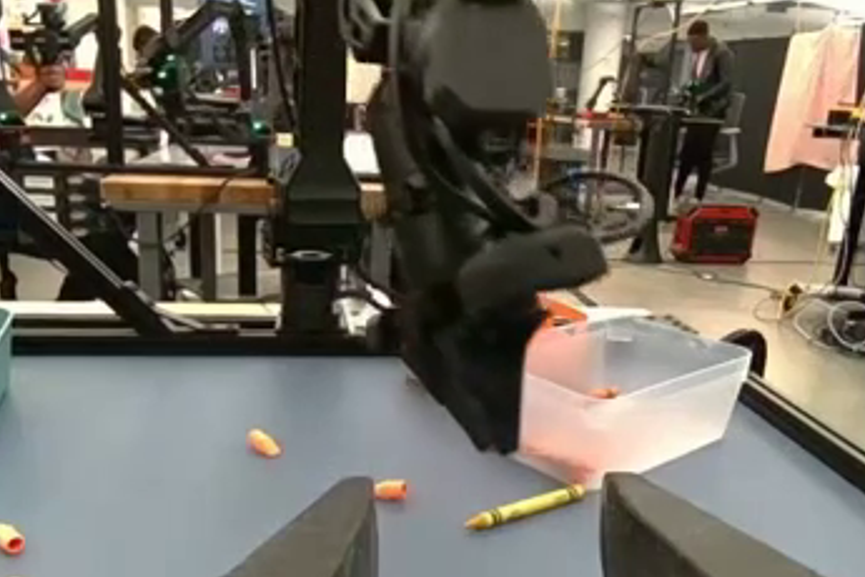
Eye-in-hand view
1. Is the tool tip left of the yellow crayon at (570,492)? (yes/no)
yes
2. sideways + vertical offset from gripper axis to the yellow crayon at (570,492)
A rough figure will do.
9 centimetres right, 19 centimetres down
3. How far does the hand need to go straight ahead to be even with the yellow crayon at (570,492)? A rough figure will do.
36 centimetres
